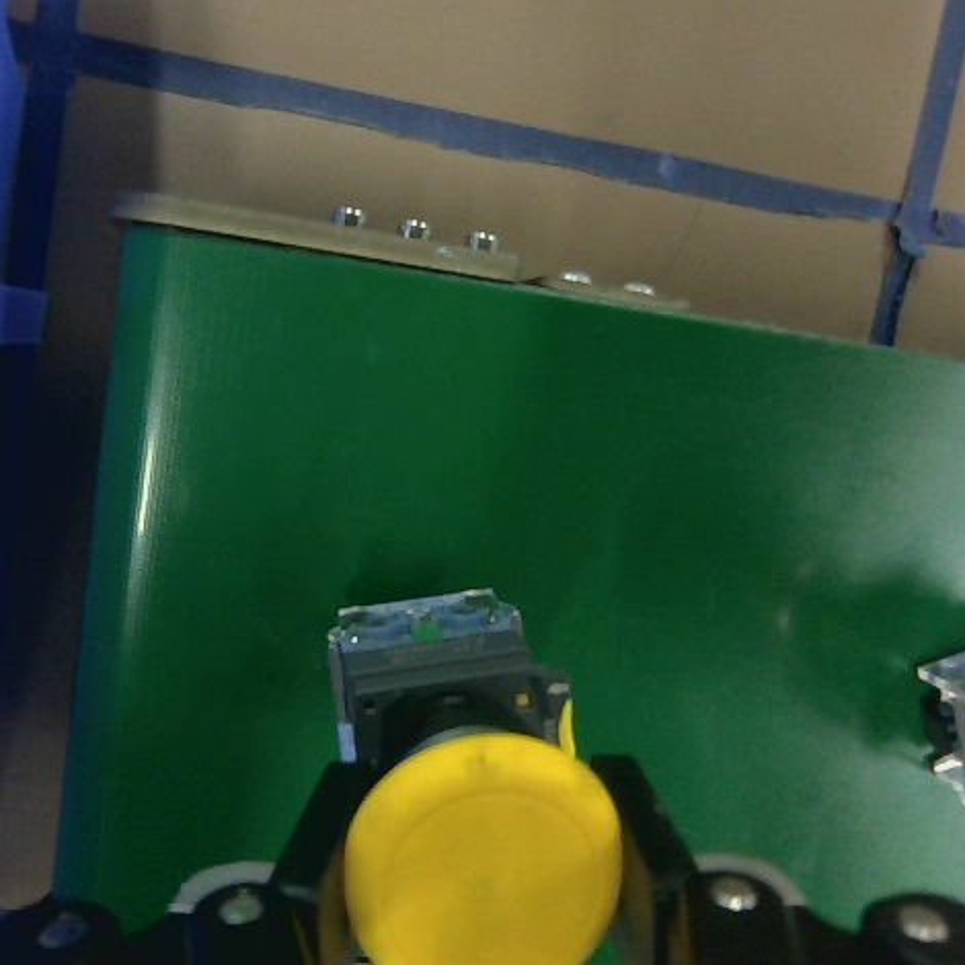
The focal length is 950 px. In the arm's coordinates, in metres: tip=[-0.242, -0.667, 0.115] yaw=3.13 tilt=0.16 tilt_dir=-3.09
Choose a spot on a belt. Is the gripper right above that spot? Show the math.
Belt: pixel (600, 514)
Spot straight below the gripper: (473, 817)
Gap right in the image ≈ 0.038 m
Gap up in the image ≈ 0.044 m
Image right, in the arm's axes = (cos(yaw), sin(yaw)) = (cos(3.13), sin(3.13)) = (-1.000, 0.012)
Image up, in the arm's axes = (-sin(yaw), cos(yaw)) = (-0.012, -1.000)
Move = gap right · image right + gap up · image up = 0.038 · (-1.000, 0.012) + 0.044 · (-0.012, -1.000) = (-0.039, -0.044) m
New position = tip + move = (-0.242, -0.667) + (-0.039, -0.044) = (-0.281, -0.711) m
Distance to move = √((-0.039)² + (-0.044)²) = 0.059 m
Lined up (within 0.02 m)? 0.059 ≥ 0.02, so no
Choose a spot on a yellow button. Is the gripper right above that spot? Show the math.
Yellow button: pixel (481, 842)
Spot straight below the gripper: (473, 817)
Gap right in the image ≈ -0.007 m
Gap up in the image ≈ 0.015 m (as if seen from straight overhead; perspective puts the point's pixel below the landing spot)
Image right, in the arm's axes = (cos(yaw), sin(yaw)) = (cos(3.13), sin(3.13)) = (-1.000, 0.012)
Image up, in the arm's axes = (-sin(yaw), cos(yaw)) = (-0.012, -1.000)
Move = gap right · image right + gap up · image up = -0.007 · (-1.000, 0.012) + 0.015 · (-0.012, -1.000) = (0.007, -0.015) m
New position = tip + move = (-0.242, -0.667) + (0.007, -0.015) = (-0.235, -0.682) m
Distance to move = √(0.007² + (-0.015)²) = 0.017 m
Lined up (within 0.02 m)? 0.017 < 0.02, so yes
